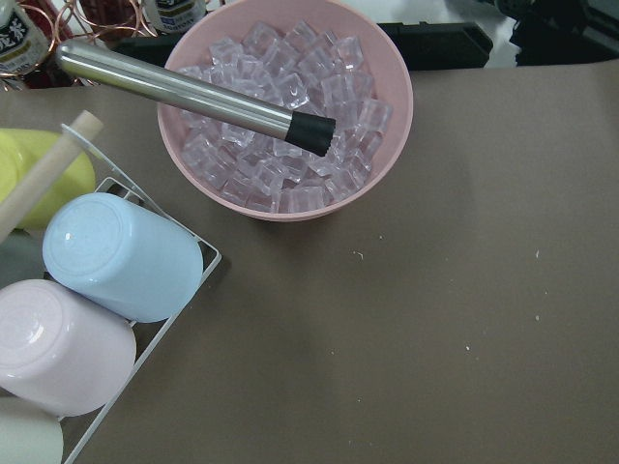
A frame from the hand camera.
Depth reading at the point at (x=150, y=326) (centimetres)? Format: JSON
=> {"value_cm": 39.3}
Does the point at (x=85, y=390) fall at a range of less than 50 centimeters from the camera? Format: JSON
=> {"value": true}
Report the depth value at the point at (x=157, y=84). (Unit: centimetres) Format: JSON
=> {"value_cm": 32.5}
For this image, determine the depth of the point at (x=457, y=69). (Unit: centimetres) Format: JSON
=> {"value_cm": 47.7}
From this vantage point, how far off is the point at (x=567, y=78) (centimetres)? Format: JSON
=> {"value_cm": 46.6}
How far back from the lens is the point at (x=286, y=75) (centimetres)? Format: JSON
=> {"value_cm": 38.9}
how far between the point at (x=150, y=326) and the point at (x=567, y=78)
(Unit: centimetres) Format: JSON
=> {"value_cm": 47.9}
